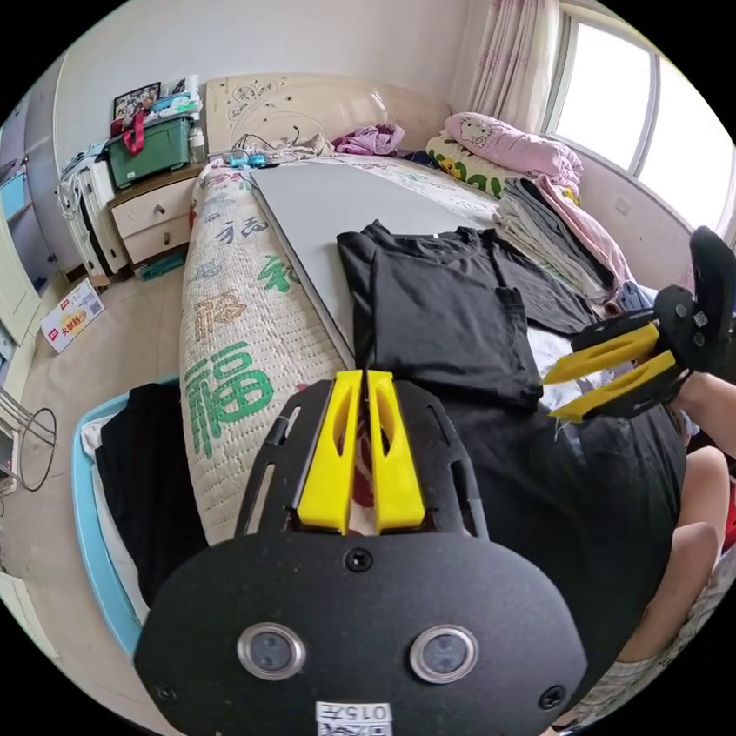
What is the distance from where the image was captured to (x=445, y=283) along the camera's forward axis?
1.001ft

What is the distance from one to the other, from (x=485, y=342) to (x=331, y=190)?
60.0 cm

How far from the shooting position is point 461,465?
0.07 metres

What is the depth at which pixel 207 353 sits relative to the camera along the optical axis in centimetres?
23.0

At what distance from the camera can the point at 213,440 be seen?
17.6 cm

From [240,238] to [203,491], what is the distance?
435 millimetres

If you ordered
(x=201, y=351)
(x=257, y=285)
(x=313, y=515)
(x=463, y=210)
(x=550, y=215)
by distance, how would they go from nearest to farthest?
(x=313, y=515)
(x=201, y=351)
(x=257, y=285)
(x=550, y=215)
(x=463, y=210)

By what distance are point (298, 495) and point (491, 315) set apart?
0.30m

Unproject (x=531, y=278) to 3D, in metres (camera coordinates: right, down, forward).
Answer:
(0.303, -0.164, 0.373)

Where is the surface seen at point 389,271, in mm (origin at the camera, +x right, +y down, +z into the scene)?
(27, -122, 294)

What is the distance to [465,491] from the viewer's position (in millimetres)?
65

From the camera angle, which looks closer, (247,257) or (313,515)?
(313,515)

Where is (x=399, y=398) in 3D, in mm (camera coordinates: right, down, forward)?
(13, 13, 101)

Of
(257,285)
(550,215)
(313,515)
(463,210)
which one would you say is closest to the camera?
(313,515)

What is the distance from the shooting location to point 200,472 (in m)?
0.17

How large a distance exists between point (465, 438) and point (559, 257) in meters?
0.62

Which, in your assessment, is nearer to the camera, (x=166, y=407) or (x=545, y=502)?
(x=545, y=502)

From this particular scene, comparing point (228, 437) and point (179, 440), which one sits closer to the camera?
point (228, 437)

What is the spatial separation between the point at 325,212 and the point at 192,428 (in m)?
0.47

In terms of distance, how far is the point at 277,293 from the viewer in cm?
29.3

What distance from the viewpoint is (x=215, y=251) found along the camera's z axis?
1.209 ft

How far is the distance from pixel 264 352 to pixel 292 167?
1.04 meters

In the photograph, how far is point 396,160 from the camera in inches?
47.58
